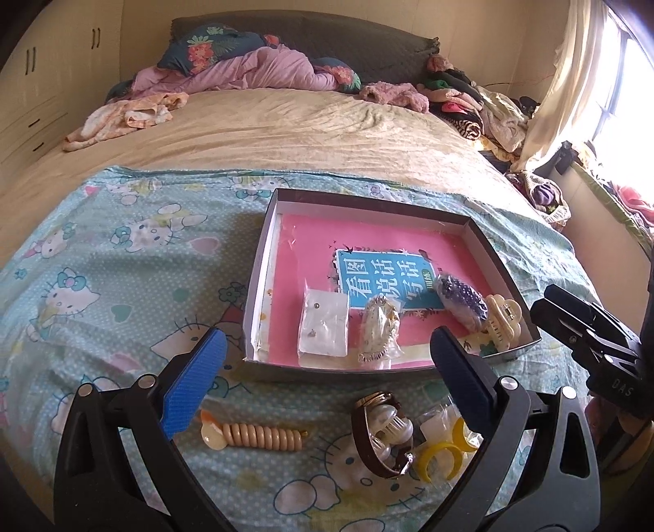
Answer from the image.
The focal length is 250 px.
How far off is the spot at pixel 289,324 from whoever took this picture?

21.7 cm

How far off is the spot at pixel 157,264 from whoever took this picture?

22.9 cm

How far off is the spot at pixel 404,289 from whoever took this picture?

26.7 cm

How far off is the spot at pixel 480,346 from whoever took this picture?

22.5 cm

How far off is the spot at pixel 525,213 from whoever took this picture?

52.7 cm

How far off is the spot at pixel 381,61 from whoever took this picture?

141.9 cm

